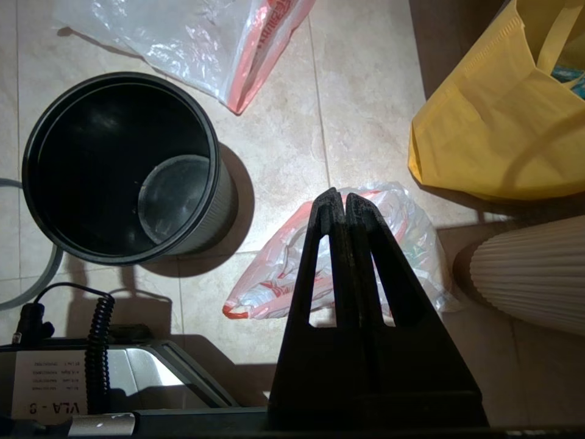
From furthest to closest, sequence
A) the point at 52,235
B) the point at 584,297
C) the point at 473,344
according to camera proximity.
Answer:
the point at 473,344 > the point at 52,235 > the point at 584,297

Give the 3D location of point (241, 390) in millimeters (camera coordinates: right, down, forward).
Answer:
(-93, 313, 721)

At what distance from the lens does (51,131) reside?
547 mm

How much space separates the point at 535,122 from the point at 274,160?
0.461 metres

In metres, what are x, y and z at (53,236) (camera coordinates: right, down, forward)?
(-0.301, 0.022, 0.508)

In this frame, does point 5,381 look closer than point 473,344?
Yes

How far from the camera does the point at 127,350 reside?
501 millimetres

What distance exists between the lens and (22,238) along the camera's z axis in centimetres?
79.0

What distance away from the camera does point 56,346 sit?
1.673 feet

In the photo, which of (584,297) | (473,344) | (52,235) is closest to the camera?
(584,297)

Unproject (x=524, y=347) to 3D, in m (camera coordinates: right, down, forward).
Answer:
(0.430, 0.236, 0.697)

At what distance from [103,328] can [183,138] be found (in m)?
0.357

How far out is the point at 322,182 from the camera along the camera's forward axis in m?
0.765

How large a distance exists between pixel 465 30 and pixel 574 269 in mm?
582

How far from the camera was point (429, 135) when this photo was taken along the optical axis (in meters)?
0.665

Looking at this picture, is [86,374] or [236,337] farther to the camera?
[236,337]

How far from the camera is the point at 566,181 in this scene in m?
0.488

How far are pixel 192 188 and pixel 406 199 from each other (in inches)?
16.16

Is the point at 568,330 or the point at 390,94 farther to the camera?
the point at 390,94

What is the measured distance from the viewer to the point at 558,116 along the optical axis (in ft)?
1.403

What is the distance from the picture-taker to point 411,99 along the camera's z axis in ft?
2.547

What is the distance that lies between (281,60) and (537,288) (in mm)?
626

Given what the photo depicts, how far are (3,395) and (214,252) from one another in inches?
14.50
